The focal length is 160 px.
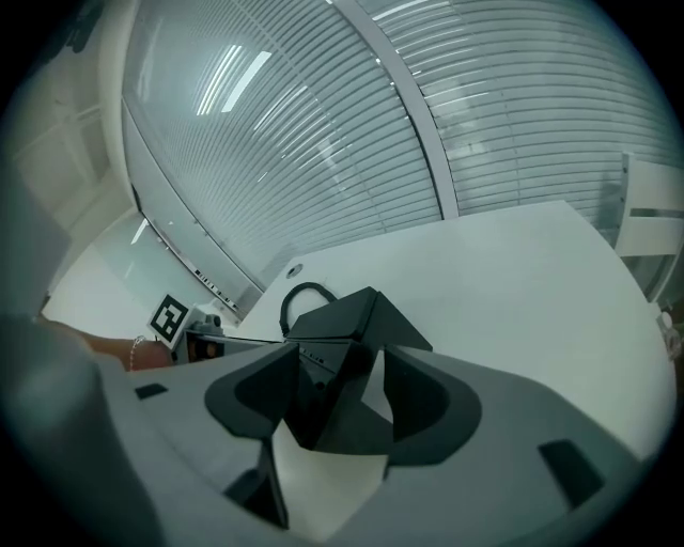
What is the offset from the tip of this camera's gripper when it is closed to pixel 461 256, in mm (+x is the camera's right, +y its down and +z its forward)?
(200, -75, 122)

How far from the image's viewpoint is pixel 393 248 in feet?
1.096

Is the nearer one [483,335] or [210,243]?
[483,335]

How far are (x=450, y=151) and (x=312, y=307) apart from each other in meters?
0.425

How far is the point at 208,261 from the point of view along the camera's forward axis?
109.4 centimetres

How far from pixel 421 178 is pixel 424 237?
134 mm

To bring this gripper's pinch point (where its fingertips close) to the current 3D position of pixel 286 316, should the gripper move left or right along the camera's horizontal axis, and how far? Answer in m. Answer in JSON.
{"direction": "left", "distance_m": 0.115}

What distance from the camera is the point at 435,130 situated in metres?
0.201

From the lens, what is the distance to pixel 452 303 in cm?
18.9

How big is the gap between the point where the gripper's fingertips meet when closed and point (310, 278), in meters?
0.324

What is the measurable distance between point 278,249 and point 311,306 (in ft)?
1.415

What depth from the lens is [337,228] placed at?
0.487 metres

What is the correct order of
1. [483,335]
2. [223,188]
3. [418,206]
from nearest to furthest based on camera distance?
[483,335] → [418,206] → [223,188]

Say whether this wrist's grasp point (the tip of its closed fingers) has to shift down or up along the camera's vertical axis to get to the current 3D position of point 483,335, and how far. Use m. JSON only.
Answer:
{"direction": "down", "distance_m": 0.022}

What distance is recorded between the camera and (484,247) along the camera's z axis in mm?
213

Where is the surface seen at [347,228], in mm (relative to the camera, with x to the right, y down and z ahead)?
(16, -127, 473)

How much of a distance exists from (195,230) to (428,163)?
1.258 m

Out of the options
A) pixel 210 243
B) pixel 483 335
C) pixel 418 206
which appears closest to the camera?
pixel 483 335

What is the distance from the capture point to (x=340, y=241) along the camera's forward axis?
522 mm

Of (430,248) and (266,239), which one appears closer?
(430,248)

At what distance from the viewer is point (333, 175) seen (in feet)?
1.218

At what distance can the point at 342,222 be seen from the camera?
1.527ft

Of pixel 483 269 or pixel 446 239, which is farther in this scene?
pixel 446 239

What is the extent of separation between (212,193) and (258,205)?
285mm

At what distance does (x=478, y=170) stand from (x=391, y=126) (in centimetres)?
19.6

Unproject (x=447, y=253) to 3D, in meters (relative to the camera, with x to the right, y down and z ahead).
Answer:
(0.180, -0.029, 0.249)

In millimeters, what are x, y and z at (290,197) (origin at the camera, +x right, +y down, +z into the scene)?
(-162, -226, 460)
